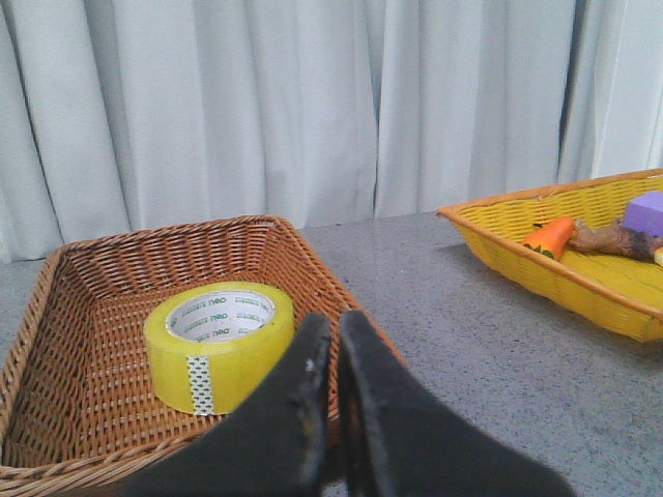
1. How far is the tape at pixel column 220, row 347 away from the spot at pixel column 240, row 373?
2.3 centimetres.
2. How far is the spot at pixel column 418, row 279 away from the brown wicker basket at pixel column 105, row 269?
33.7 centimetres.
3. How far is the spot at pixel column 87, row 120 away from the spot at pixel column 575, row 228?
59.6 centimetres.
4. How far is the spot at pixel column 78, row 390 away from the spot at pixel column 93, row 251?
17.7 centimetres.
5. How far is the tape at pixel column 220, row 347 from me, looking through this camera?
34.7 centimetres.
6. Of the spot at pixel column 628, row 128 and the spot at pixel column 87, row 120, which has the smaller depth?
The spot at pixel column 87, row 120.
